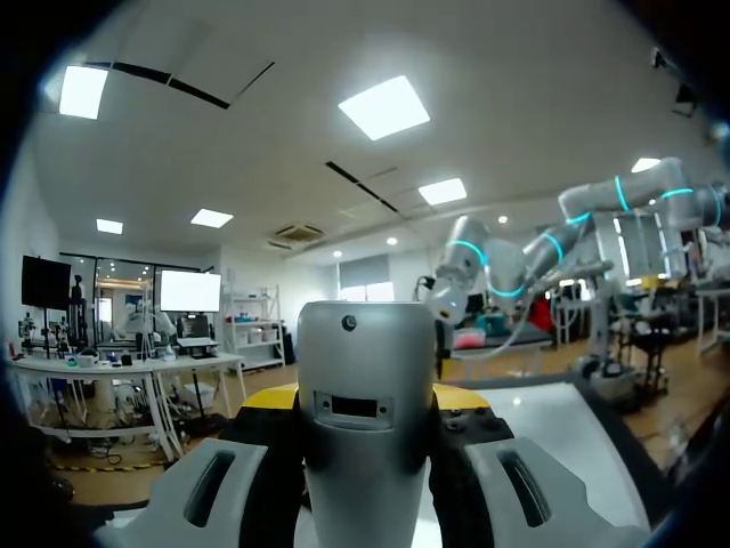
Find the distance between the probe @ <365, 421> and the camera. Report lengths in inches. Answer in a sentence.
The distance from the camera to the probe @ <365, 421> is 2.7 inches.
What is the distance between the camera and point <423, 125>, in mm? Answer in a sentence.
Point <423, 125> has a depth from the camera of 1872 millimetres.
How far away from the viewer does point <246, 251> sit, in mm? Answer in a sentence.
Point <246, 251> has a depth from the camera of 4728 millimetres.
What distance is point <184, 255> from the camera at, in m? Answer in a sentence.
The camera sees point <184, 255> at a depth of 4.275 metres.
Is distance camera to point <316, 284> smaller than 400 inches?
yes
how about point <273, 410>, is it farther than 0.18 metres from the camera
no
